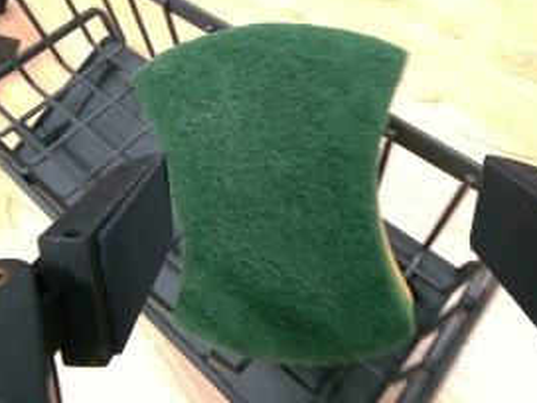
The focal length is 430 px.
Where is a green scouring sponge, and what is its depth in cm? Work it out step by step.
Position in the image: (265, 95)
Edge pixels: (269, 24), (279, 359)
Size in the image = √((279 − 269)² + (359 − 24)²) = 335 px
Physical size ≈ 9.7 cm
Distance from the camera = focal length × physical size / size in the image = 430 × 9.7 / 335 = 12.5 cm
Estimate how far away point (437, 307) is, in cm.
16.7
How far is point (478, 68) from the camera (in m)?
0.282
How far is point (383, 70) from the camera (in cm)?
11.2
